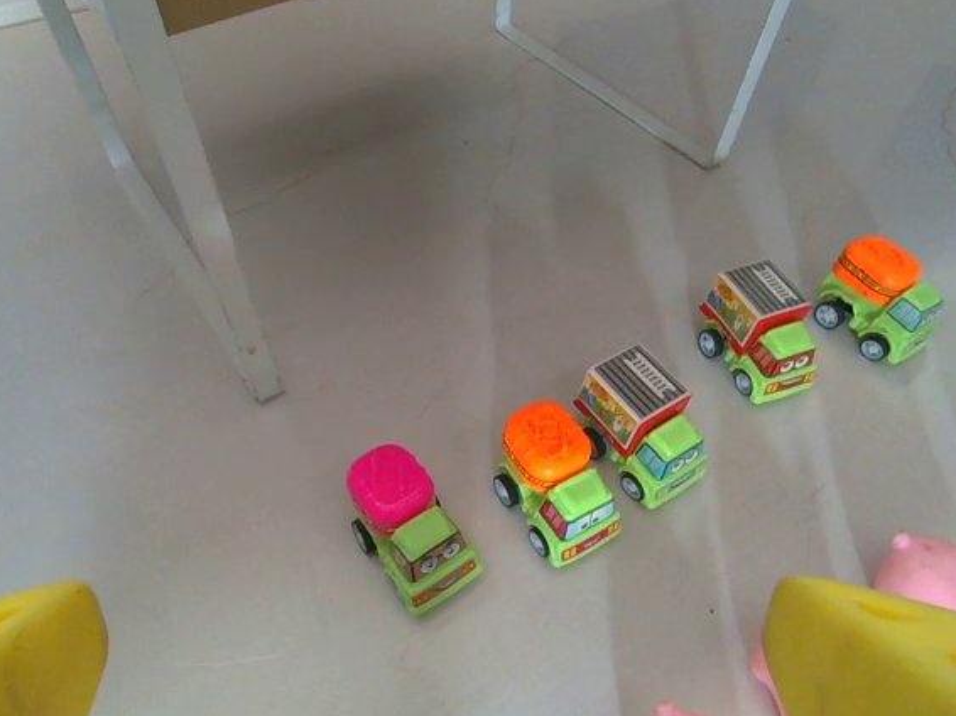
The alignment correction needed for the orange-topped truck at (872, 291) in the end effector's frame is 18.9 cm right and 2.0 cm down.
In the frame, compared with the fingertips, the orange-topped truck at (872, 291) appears higher.
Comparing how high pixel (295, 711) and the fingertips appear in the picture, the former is lower.
